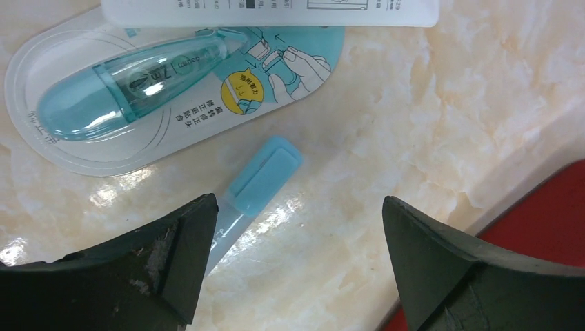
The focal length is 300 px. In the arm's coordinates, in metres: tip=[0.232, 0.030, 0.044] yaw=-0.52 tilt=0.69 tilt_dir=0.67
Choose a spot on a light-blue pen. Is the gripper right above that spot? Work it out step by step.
Light-blue pen: at (266, 172)
Spot straight below the gripper: (281, 185)
Offset right in the image ≈ -0.011 m
Offset up in the image ≈ 0.012 m
Image right, in the arm's axes = (cos(yaw), sin(yaw)) = (cos(-0.52), sin(-0.52)) = (0.868, -0.497)
Image up, in the arm's axes = (-sin(yaw), cos(yaw)) = (0.497, 0.868)
Move = offset right × image right + offset up × image up = -0.011 × (0.868, -0.497) + 0.012 × (0.497, 0.868) = (-0.004, 0.016) m
Target = tip + move = (0.232, 0.030) + (-0.004, 0.016) = (0.228, 0.046) m
Distance to move = √((-0.004)² + 0.016²) = 0.016 m
Lined up (within 0.02 m)? 0.016 < 0.02, so yes
